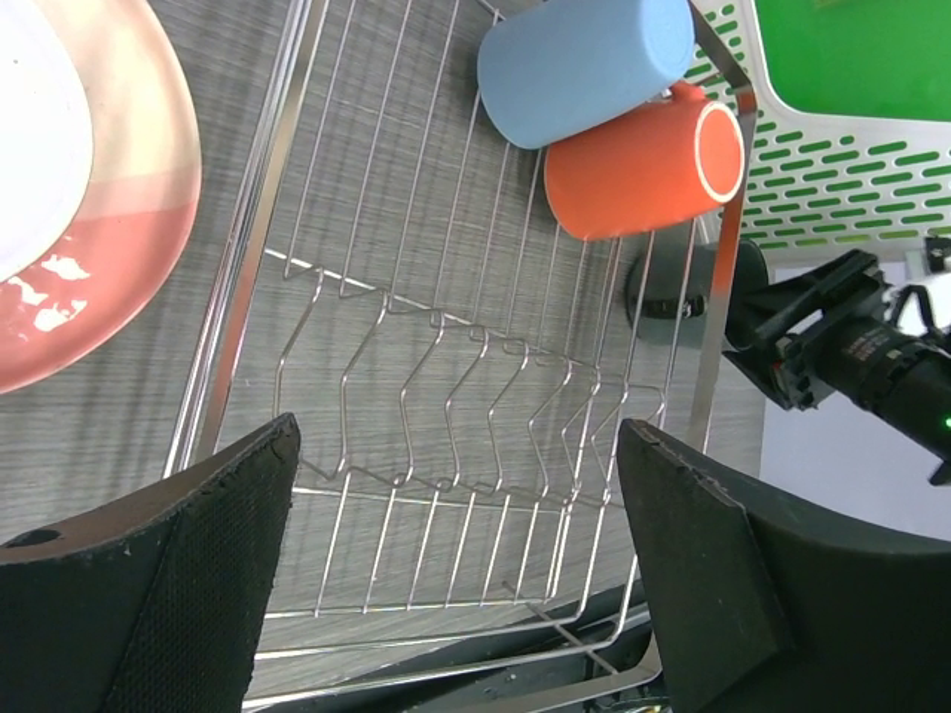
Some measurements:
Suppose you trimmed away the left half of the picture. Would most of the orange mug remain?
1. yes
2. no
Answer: 1
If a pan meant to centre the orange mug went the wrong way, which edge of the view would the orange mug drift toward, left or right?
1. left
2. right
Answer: 2
